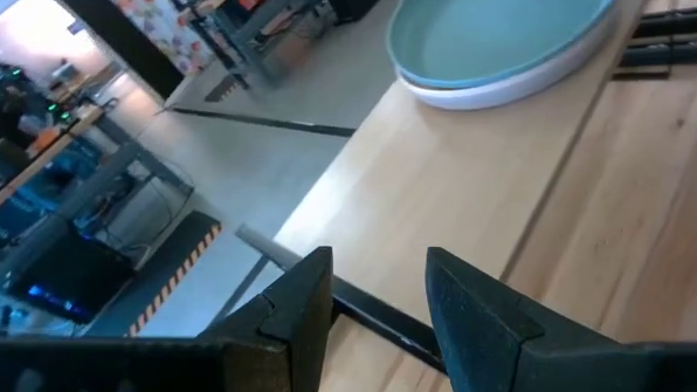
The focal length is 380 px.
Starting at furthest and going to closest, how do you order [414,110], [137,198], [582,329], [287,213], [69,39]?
[69,39] > [137,198] > [287,213] > [414,110] > [582,329]

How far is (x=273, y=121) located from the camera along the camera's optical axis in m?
3.099

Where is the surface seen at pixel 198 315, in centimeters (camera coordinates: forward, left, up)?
(200.9, 80.3, -63.7)

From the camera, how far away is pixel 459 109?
320mm

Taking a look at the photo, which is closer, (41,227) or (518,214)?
(518,214)

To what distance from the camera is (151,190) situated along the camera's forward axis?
305.1cm

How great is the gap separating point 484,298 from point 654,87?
19.34 inches

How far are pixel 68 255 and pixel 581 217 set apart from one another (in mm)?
2908

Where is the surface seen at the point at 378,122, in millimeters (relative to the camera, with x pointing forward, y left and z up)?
(376, -29, 73)

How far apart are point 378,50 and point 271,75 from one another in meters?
1.133

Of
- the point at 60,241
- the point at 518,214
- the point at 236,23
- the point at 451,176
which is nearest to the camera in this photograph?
the point at 518,214

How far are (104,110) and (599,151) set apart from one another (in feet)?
9.654

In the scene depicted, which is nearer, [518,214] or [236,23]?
[518,214]

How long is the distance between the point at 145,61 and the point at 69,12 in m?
0.919

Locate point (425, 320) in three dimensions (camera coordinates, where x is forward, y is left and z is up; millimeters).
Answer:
(219, -44, -72)

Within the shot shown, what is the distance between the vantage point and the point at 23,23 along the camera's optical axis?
4061 millimetres

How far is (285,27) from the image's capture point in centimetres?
368.8

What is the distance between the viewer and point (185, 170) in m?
3.376

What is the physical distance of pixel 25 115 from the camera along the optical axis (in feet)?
7.982

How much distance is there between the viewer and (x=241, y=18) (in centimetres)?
328.9

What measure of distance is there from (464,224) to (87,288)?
116.60 inches

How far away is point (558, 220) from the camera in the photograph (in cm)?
37.7

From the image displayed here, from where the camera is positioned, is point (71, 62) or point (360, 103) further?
point (71, 62)
